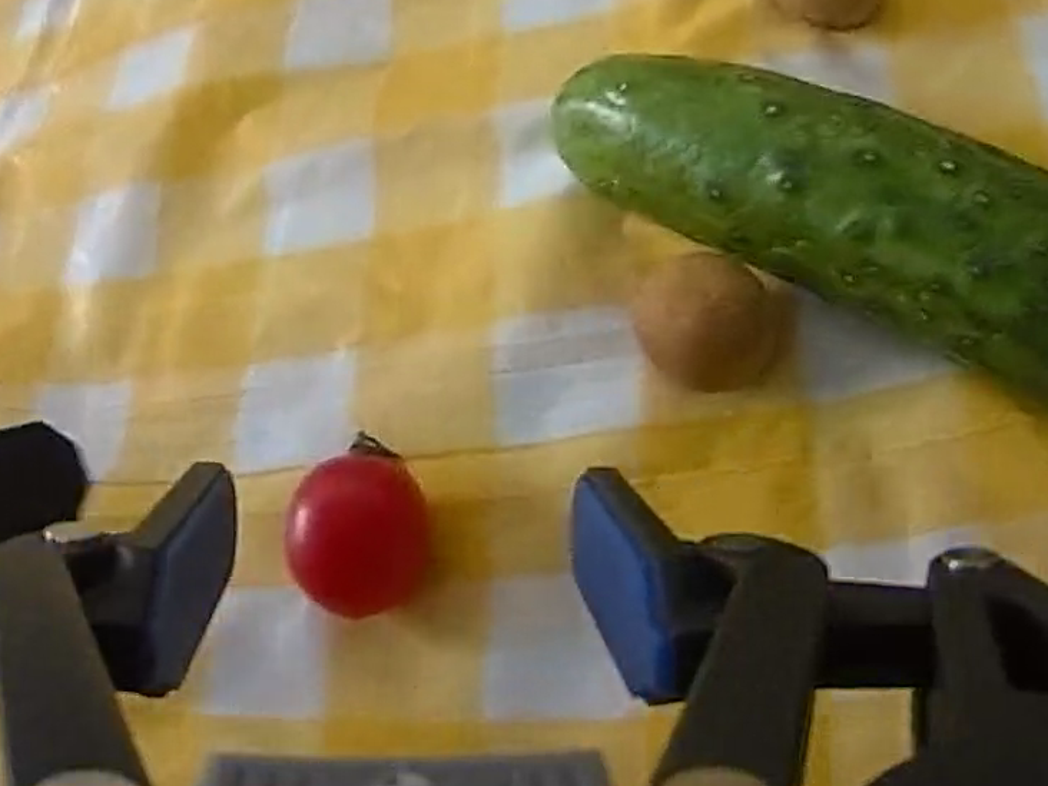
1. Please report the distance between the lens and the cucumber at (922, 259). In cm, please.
16.2 centimeters
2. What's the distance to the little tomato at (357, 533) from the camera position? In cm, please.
19.0 centimeters
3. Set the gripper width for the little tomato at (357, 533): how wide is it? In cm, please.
3.0 centimeters
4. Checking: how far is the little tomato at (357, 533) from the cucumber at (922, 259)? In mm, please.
110 millimeters
